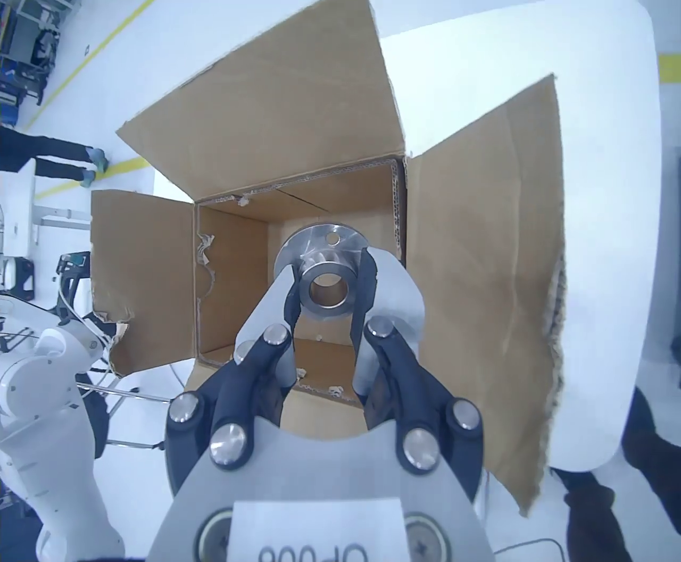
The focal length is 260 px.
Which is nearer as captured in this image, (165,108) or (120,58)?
(165,108)

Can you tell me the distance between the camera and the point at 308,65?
18.6cm

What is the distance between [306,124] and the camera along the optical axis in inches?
9.18

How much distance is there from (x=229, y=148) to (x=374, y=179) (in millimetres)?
163

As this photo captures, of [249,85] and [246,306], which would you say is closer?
[249,85]

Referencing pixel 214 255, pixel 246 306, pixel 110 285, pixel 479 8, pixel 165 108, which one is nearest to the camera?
pixel 165 108

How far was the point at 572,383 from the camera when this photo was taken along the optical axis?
0.929 ft

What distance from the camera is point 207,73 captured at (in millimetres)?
208

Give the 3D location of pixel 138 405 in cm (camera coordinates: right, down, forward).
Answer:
(-153.4, 105.5, 197.6)

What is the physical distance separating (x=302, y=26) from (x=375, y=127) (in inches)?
3.48

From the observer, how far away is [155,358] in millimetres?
342

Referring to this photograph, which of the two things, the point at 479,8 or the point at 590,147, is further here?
the point at 479,8

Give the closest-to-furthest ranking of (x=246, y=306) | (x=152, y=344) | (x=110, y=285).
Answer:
(x=110, y=285)
(x=152, y=344)
(x=246, y=306)

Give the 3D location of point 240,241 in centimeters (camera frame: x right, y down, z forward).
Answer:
(-15.6, -5.4, 43.9)

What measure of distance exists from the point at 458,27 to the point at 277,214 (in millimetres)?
384

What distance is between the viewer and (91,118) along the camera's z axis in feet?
7.730

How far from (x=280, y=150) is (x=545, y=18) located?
384 millimetres

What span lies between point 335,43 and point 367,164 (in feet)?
0.327

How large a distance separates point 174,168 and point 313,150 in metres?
0.193

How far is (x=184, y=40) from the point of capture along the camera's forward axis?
1615 mm

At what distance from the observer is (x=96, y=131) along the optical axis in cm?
229.0

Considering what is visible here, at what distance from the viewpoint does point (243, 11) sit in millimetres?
1353

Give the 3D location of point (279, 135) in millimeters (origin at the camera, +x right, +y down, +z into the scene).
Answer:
(-51, -136, 251)
